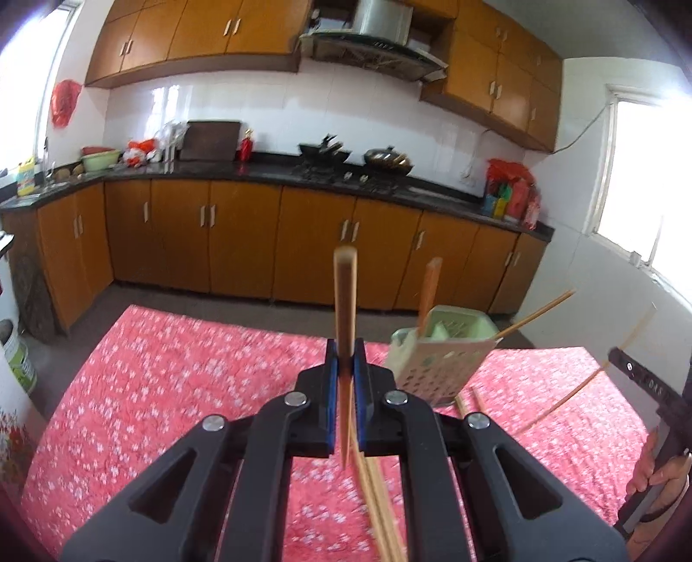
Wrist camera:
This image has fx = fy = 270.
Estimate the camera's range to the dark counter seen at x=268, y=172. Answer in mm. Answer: 1309 mm
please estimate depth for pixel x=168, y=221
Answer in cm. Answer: 120.1 cm
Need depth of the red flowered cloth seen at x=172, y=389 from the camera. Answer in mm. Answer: 284 mm
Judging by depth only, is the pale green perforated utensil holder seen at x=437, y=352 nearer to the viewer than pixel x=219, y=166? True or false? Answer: true
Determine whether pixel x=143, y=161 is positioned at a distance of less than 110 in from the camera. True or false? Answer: true
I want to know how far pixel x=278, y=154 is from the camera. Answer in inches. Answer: 64.5 in
